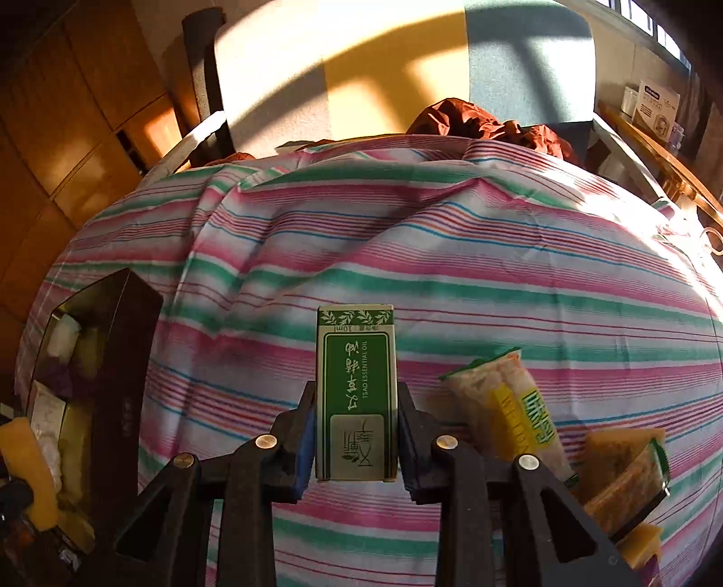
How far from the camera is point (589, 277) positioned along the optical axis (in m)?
0.184

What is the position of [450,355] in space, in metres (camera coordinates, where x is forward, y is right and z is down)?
(0.175, 0.063, 0.026)

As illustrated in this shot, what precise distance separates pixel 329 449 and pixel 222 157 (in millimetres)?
1089

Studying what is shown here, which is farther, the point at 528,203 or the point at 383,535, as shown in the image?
the point at 528,203

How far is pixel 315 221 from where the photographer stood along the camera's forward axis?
0.246 m

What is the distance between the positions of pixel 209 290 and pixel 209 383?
0.084 m

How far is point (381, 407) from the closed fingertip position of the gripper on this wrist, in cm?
3.4

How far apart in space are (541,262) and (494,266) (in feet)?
0.161

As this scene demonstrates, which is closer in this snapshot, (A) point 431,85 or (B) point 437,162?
(B) point 437,162

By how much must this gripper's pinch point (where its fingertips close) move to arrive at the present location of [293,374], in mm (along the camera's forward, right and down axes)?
(52, -43, 3)

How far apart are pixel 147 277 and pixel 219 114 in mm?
762

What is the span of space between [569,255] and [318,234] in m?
0.235

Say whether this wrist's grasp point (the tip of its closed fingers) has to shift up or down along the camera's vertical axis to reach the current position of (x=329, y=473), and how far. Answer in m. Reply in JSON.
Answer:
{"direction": "down", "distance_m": 0.020}

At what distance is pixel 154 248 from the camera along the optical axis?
0.292 m

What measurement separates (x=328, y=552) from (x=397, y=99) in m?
0.836

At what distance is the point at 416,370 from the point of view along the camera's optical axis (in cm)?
17.4

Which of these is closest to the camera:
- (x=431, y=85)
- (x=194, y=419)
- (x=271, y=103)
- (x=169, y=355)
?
(x=194, y=419)

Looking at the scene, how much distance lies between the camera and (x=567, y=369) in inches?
6.12

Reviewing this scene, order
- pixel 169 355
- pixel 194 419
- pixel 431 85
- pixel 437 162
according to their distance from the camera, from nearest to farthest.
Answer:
pixel 194 419 < pixel 169 355 < pixel 437 162 < pixel 431 85

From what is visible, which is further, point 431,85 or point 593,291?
point 431,85

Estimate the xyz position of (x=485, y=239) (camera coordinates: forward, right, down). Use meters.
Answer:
(0.215, 0.113, -0.066)

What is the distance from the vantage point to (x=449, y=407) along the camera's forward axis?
0.524 feet

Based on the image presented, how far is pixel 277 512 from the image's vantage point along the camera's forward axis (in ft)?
0.451

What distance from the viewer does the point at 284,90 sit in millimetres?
588

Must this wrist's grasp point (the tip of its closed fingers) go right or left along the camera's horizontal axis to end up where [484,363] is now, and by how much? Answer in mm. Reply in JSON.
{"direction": "right", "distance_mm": 77}

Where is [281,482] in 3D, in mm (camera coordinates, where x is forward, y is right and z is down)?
(66, -21, 47)

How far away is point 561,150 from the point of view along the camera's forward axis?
1.284 ft
